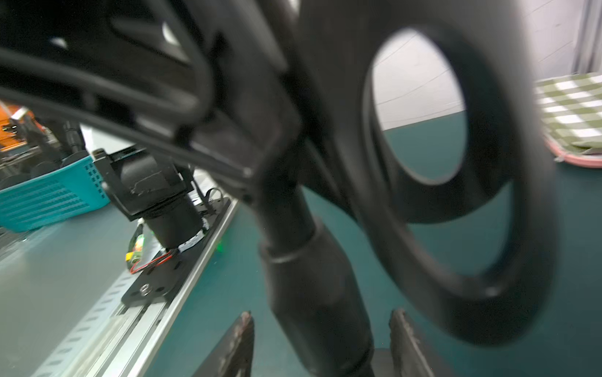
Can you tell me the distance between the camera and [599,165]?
26.5 centimetres

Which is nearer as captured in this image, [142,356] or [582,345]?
[582,345]

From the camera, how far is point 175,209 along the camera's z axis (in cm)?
33.7

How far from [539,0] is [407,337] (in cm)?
67.3

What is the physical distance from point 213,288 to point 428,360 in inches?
11.06

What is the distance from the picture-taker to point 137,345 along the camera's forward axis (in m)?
0.26

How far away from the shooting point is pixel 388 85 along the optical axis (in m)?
0.54

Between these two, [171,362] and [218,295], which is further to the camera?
[218,295]

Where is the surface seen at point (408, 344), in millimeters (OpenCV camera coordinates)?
(33, 44, 73)

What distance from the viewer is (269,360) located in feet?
0.68

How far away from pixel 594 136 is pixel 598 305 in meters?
0.25

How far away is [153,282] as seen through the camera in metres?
0.32

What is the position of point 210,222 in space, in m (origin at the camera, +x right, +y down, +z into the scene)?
(-0.145, 0.051, 0.410)

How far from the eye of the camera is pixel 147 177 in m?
0.30

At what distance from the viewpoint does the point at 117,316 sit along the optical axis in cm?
30.2

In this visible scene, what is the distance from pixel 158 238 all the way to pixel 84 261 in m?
0.19

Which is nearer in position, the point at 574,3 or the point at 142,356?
the point at 142,356

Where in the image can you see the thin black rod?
(308,274)
